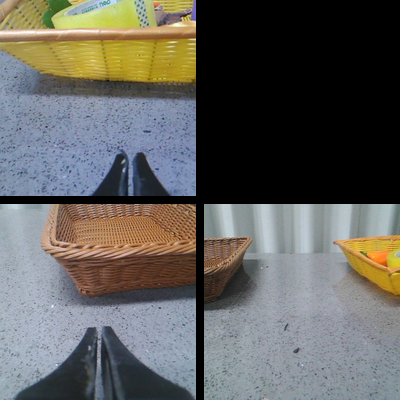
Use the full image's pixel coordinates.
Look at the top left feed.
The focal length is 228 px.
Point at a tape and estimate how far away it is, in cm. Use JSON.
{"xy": [105, 12], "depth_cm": 21.7}
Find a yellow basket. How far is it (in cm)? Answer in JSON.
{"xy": [154, 60], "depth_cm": 21.5}
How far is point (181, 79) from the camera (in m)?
0.240
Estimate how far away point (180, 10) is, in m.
0.416
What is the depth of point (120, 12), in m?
0.216
